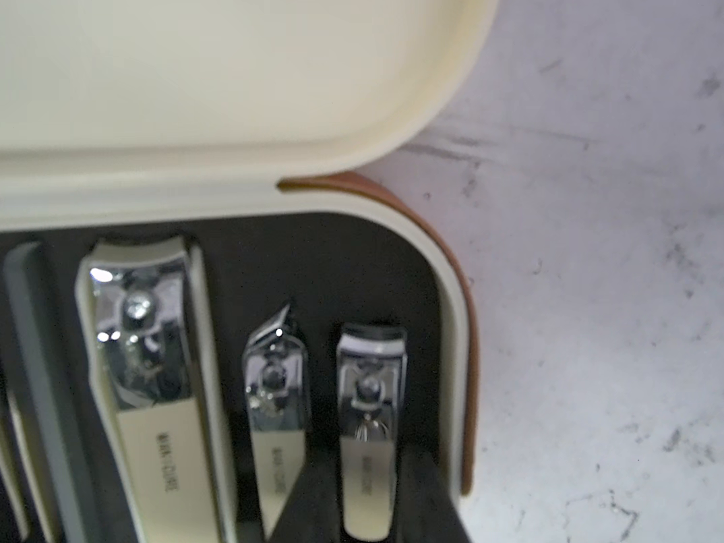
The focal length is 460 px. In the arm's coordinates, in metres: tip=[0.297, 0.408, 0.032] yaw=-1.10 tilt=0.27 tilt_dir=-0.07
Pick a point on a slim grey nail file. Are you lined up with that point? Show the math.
Slim grey nail file: at (40, 382)
Going straight down, the gripper lands at: (367, 476)
Error right in the image ≈ -0.057 m
Error up in the image ≈ 0.028 m
Image right, in the arm's axes = (cos(yaw), sin(yaw)) = (cos(-1.10), sin(-1.10)) = (0.454, -0.891)
Image up, in the arm's axes = (-sin(yaw), cos(yaw)) = (0.891, 0.454)
Move = error right · image right + error up · image up = -0.057 · (0.454, -0.891) + 0.028 · (0.891, 0.454) = (-0.001, 0.063) m
Target = tip + move = (0.297, 0.408) + (-0.001, 0.063) = (0.296, 0.471) m
Distance to move = √((-0.001)² + 0.063²) = 0.063 m
Lined up (within 0.02 m)? 0.063 ≥ 0.02, so no
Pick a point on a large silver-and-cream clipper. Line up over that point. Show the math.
Large silver-and-cream clipper: at (152, 382)
Going straight down, the gripper lands at: (367, 476)
Error right in the image ≈ -0.037 m
Error up in the image ≈ 0.028 m
Image right, in the arm's axes = (cos(yaw), sin(yaw)) = (cos(-1.10), sin(-1.10)) = (0.454, -0.891)
Image up, in the arm's axes = (-sin(yaw), cos(yaw)) = (0.891, 0.454)
Move = error right · image right + error up · image up = -0.037 · (0.454, -0.891) + 0.028 · (0.891, 0.454) = (0.008, 0.046) m
Target = tip + move = (0.297, 0.408) + (0.008, 0.046) = (0.305, 0.454) m
Distance to move = √(0.008² + 0.046²) = 0.047 m
Lined up to begin with (within 0.02 m)? 0.047 ≥ 0.02, so no
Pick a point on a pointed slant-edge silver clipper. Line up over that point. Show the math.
Pointed slant-edge silver clipper: at (274, 388)
Going straight down, the gripper lands at: (367, 476)
Error right in the image ≈ -0.017 m
Error up in the image ≈ 0.023 m
Image right, in the arm's axes = (cos(yaw), sin(yaw)) = (cos(-1.10), sin(-1.10)) = (0.454, -0.891)
Image up, in the arm's axes = (-sin(yaw), cos(yaw)) = (0.891, 0.454)
Move = error right · image right + error up · image up = -0.017 · (0.454, -0.891) + 0.023 · (0.891, 0.454) = (0.013, 0.026) m
Target = tip + move = (0.297, 0.408) + (0.013, 0.026) = (0.310, 0.434) m
Distance to move = √(0.013² + 0.026²) = 0.029 m
Lined up to begin with (within 0.02 m)? 0.029 ≥ 0.02, so no
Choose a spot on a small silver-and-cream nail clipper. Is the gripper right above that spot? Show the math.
Small silver-and-cream nail clipper: at (363, 417)
Going straight down, the gripper lands at: (367, 476)
Error right in the image ≈ -0.001 m
Error up in the image ≈ 0.017 m
Image right, in the arm's axes = (cos(yaw), sin(yaw)) = (cos(-1.10), sin(-1.10)) = (0.454, -0.891)
Image up, in the arm's axes = (-sin(yaw), cos(yaw)) = (0.891, 0.454)
Move = error right · image right + error up · image up = -0.001 · (0.454, -0.891) + 0.017 · (0.891, 0.454) = (0.015, 0.009) m
Target = tip + move = (0.297, 0.408) + (0.015, 0.009) = (0.312, 0.417) m
Distance to move = √(0.015² + 0.009²) = 0.017 m
Lined up (within 0.02 m)? 0.017 < 0.02, so yes
